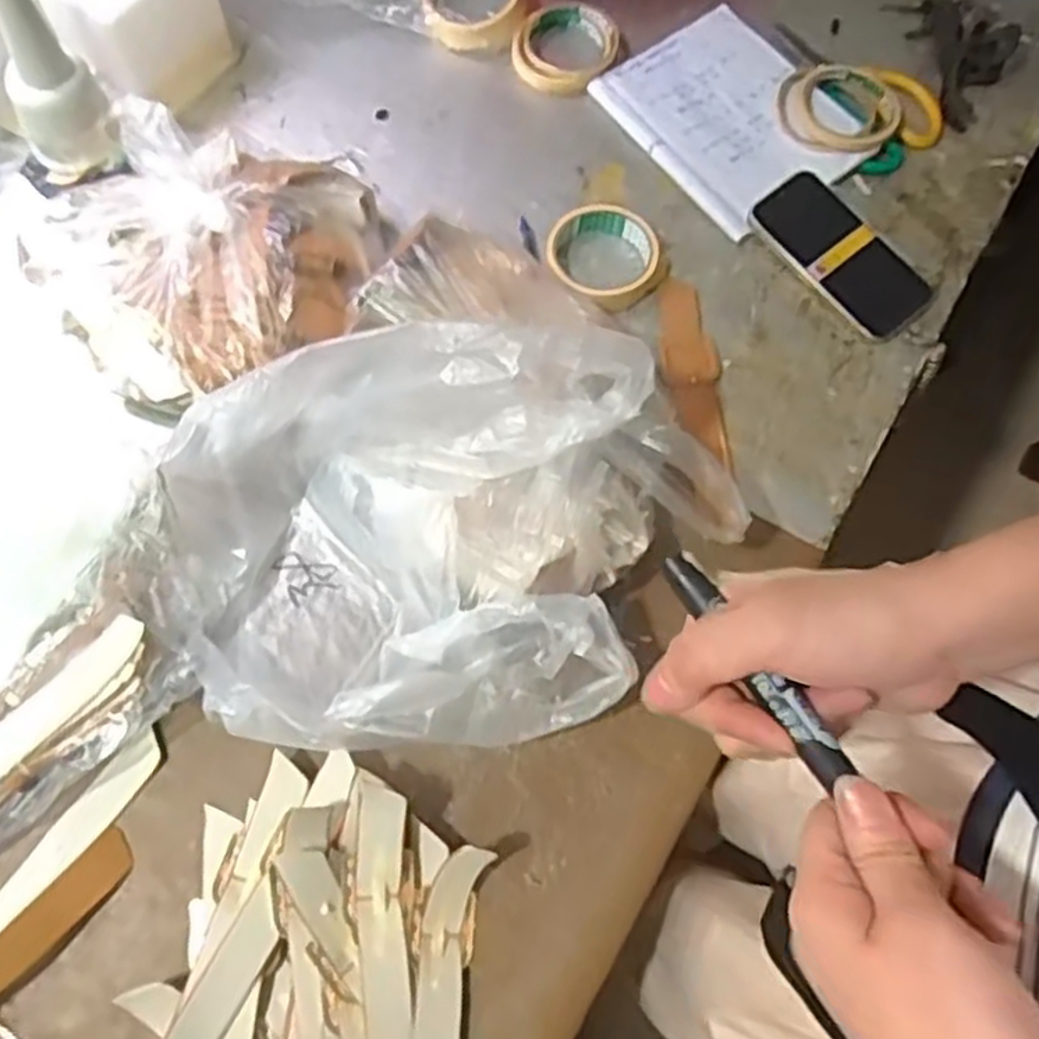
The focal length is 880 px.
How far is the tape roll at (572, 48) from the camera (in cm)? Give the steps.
Edges: (510, 48), (620, 48)
Actual size across the line of sight ≈ 10.1 cm
Size in pixels = 620 - 510 = 110 px
Distance = focal length * actual size / size in pixels = 880 * 10.1 / 110 = 80.8 cm
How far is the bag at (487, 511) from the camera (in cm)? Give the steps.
Edges: (160, 526), (743, 526)
Actual size across the line of sight ≈ 39.4 cm
Size in pixels = 743 - 160 = 583 px
Distance = focal length * actual size / size in pixels = 880 * 39.4 / 583 = 59.5 cm
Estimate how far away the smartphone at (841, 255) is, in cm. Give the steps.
Edges: (771, 190), (909, 323)
Actual size across the line of sight ≈ 16.1 cm
Size in pixels = sqrt((909 - 771)^2 + (323 - 190)^2) = 192 px
Distance = focal length * actual size / size in pixels = 880 * 16.1 / 192 = 73.8 cm
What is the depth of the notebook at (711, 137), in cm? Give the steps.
Edges: (691, 21), (833, 184)
Actual size across the line of sight ≈ 19.4 cm
Size in pixels = sqrt((833 - 691)^2 + (184 - 21)^2) = 216 px
Distance = focal length * actual size / size in pixels = 880 * 19.4 / 216 = 79.0 cm
